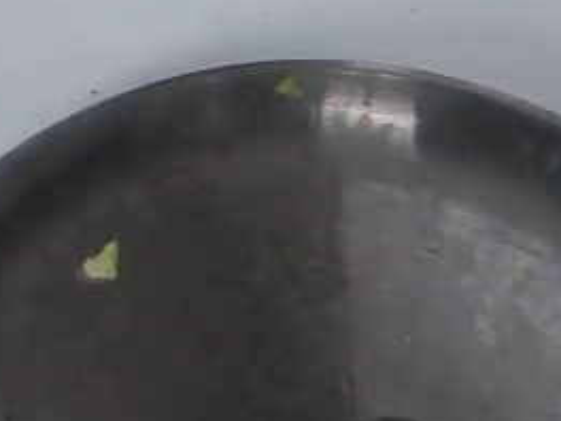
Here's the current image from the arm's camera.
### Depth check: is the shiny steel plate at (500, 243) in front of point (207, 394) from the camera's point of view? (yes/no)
no

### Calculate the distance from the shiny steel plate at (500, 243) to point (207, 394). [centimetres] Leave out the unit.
8.9

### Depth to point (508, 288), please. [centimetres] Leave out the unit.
27.5

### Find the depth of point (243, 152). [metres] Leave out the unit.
0.266

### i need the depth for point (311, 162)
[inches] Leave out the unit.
10.7

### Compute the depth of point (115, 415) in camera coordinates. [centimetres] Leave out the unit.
23.3

